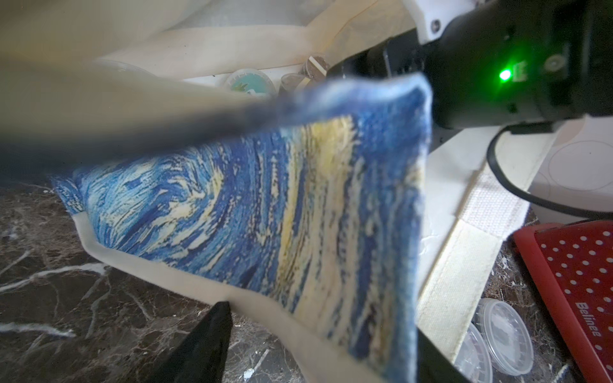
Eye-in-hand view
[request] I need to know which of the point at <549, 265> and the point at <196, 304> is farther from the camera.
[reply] the point at <549, 265>
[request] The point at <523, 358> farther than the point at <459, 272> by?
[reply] 10.0 centimeters
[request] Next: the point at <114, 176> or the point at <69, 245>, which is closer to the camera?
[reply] the point at <114, 176>
